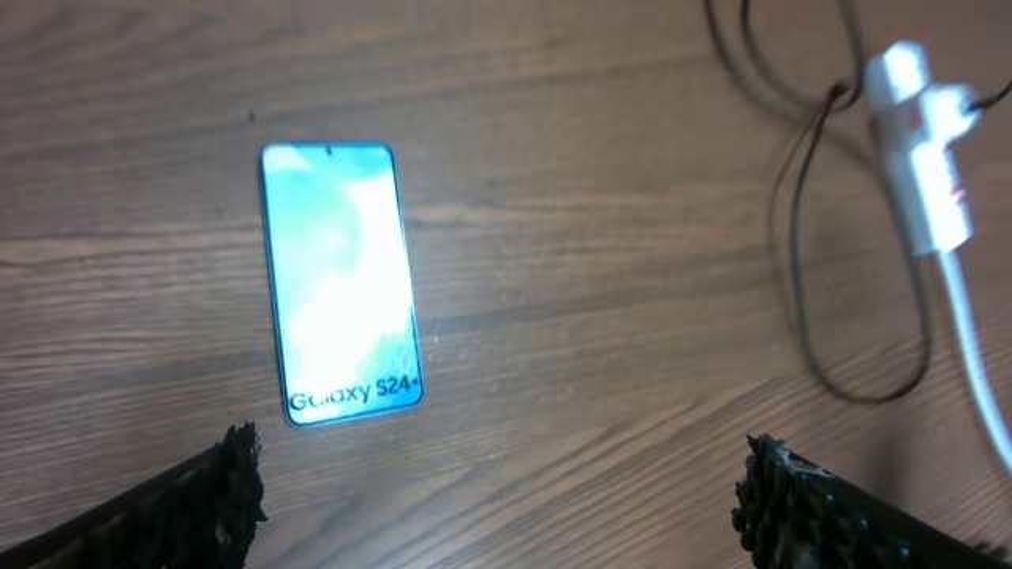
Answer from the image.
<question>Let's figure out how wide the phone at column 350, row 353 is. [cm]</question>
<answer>8 cm.</answer>
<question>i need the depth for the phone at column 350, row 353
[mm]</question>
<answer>287 mm.</answer>
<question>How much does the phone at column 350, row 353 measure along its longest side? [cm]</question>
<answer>16 cm.</answer>
